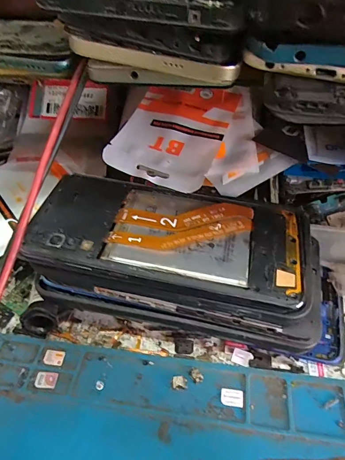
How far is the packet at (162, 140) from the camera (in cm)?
25.2
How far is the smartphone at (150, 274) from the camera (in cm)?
20.0
